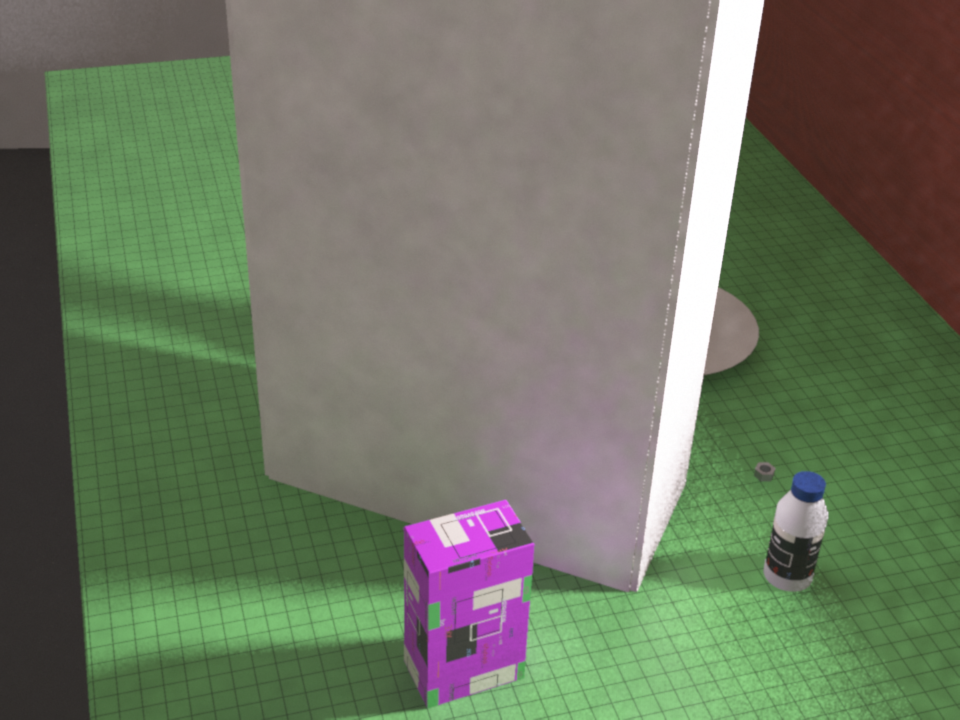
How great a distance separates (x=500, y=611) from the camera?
1.14 m

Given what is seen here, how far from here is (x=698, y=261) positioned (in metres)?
1.14

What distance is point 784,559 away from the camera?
4.216ft

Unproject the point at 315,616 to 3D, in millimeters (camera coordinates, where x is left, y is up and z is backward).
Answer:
(154, -239, -1260)

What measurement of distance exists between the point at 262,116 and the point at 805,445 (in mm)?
704

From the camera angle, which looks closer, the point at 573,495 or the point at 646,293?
the point at 646,293

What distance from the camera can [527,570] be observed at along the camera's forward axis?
1125 millimetres

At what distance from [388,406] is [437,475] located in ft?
0.28

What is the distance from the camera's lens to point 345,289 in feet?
4.03

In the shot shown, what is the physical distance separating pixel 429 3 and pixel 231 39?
0.20m

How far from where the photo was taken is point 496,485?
4.227 ft

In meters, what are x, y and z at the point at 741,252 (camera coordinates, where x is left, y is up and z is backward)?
(-0.350, 0.144, -1.808)

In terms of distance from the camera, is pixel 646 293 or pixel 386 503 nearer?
pixel 646 293

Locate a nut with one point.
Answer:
(764, 472)

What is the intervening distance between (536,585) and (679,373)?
0.851 ft

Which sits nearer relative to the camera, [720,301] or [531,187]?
[531,187]

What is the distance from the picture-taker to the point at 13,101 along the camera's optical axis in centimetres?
378.5

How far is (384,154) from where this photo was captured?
112.9cm
